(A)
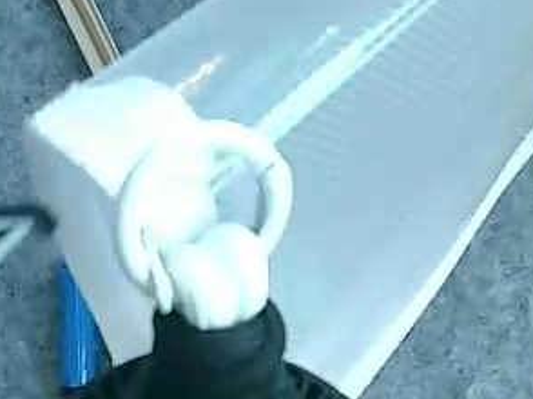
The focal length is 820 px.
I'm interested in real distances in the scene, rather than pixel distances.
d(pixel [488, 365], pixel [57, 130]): 22.3 cm.
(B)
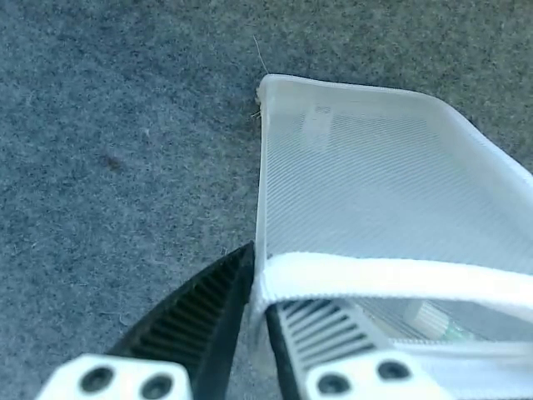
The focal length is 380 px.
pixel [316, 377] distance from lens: 7.3 cm.
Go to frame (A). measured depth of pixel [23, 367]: 26.7 cm.
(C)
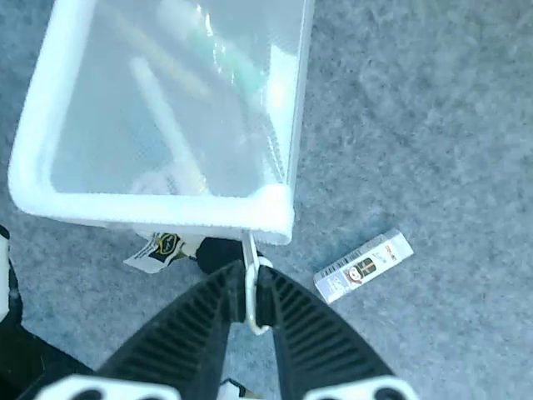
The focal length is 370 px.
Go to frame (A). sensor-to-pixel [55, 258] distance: 26.7 cm.
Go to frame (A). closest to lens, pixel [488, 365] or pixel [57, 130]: Pixel [57, 130].
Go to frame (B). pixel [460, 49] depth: 29.8 cm.
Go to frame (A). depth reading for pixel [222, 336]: 10.4 cm.
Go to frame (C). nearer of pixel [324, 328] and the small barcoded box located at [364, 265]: Pixel [324, 328].
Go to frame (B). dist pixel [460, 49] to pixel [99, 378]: 32.8 cm.
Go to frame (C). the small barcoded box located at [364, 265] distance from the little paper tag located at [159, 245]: 12.5 cm.
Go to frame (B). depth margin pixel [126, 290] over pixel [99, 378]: 17.7 cm.
